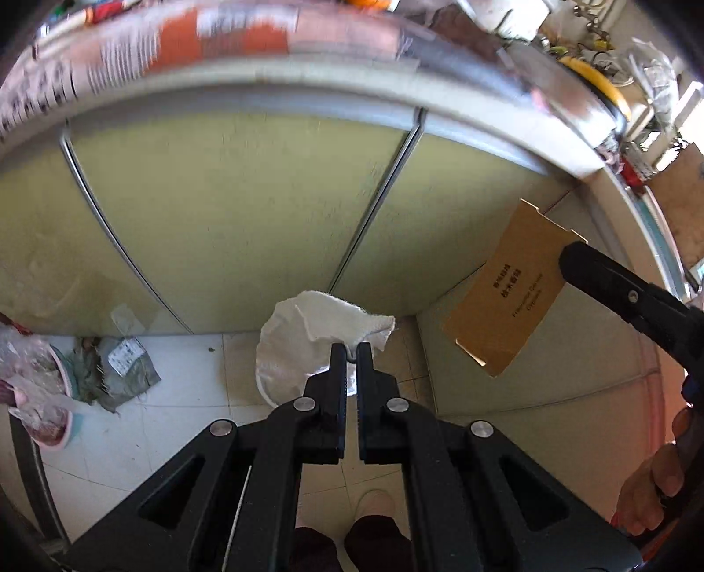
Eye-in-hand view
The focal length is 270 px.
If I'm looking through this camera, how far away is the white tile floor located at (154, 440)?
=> Somewhere near 50.2 cm.
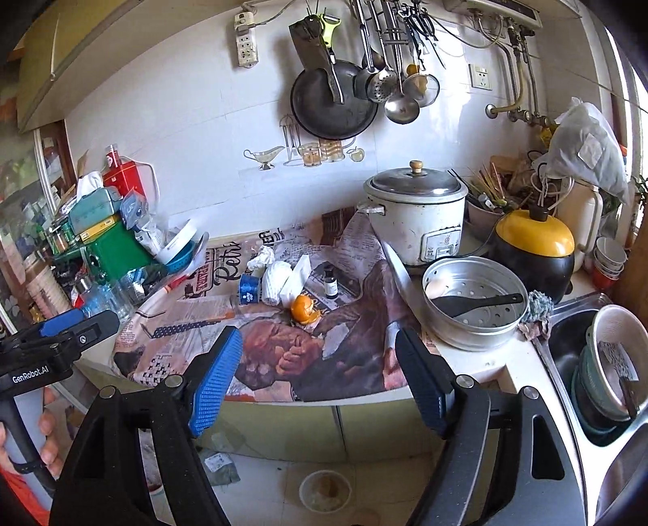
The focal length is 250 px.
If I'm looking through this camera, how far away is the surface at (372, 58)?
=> Somewhere near 45.8 cm.
